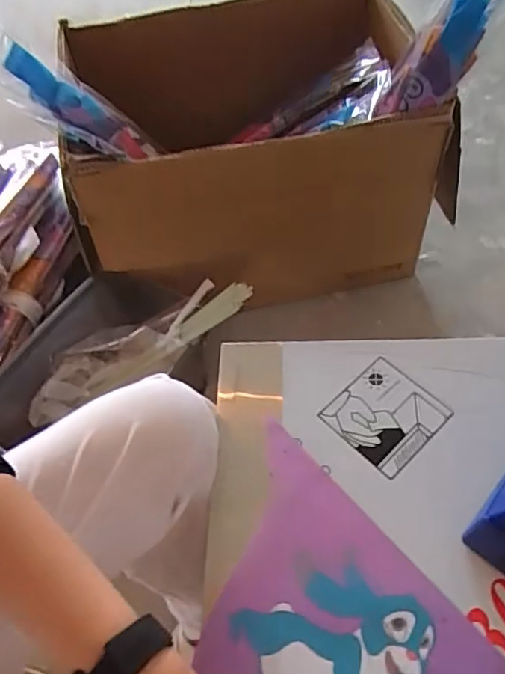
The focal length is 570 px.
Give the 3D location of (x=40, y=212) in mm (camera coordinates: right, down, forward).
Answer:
(-425, -250, 1162)

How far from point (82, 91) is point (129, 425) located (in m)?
0.70

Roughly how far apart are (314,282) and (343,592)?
74.0cm

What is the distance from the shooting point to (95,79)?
1.19 meters

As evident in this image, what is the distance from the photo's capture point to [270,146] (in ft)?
2.81

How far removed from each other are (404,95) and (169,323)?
521 mm

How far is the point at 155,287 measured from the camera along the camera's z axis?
106.9cm

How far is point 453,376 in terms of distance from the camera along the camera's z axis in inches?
22.13

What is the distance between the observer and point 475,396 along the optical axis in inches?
21.64

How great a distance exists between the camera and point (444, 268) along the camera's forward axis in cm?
122.3

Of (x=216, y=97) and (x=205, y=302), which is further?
(x=216, y=97)

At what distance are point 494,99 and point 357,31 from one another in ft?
1.93

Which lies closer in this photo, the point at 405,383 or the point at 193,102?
the point at 405,383

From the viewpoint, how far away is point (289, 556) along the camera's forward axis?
1.548 ft

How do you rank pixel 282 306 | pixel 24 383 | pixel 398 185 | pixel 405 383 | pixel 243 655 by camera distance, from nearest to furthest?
pixel 243 655 < pixel 405 383 < pixel 398 185 < pixel 24 383 < pixel 282 306

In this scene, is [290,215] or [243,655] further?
[290,215]

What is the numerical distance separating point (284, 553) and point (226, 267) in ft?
2.16

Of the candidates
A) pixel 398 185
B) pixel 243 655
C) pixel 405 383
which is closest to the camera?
pixel 243 655

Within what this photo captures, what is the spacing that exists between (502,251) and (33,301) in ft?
3.15

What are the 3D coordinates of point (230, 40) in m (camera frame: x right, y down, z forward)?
(-0.044, -0.594, 1.167)

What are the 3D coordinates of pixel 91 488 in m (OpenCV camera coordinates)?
(-0.124, 0.117, 0.436)

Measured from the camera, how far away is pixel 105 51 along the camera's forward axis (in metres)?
1.14

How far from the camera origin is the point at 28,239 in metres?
1.08
